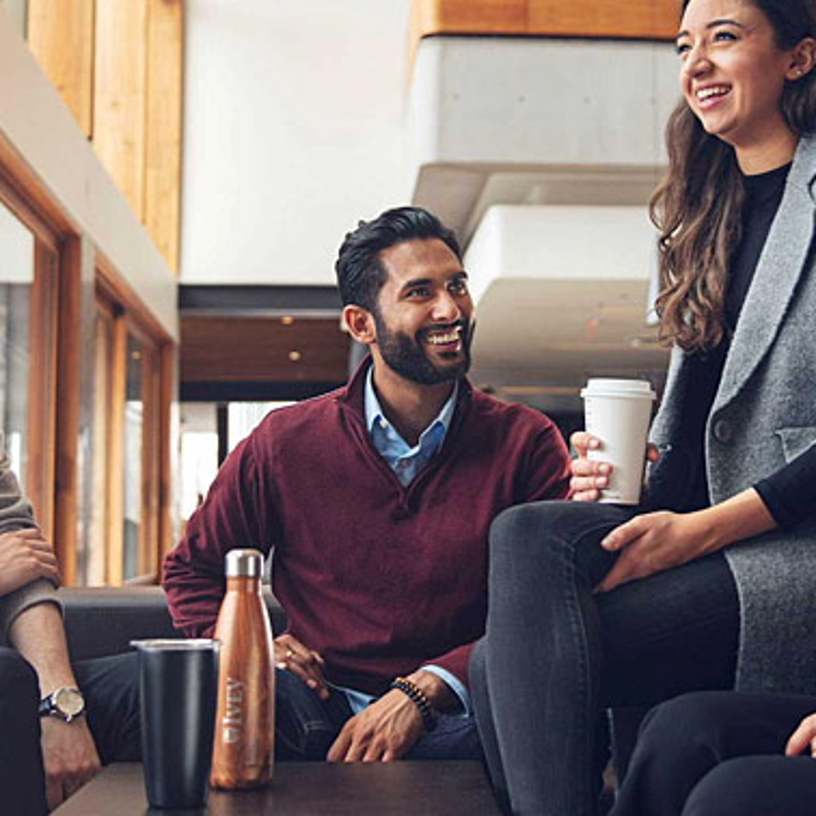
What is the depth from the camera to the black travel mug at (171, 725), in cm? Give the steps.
Edge pixels: (176, 639), (183, 812)
Physical span across the line of sight ≈ 15.1 cm
Span in pixels = √((183 − 176)² + (812 − 639)²) = 173 px
Focal length ≈ 1570 px
Depth = focal length × physical span ÷ span in pixels = 1570 × 15.1 ÷ 173 = 137.0 cm
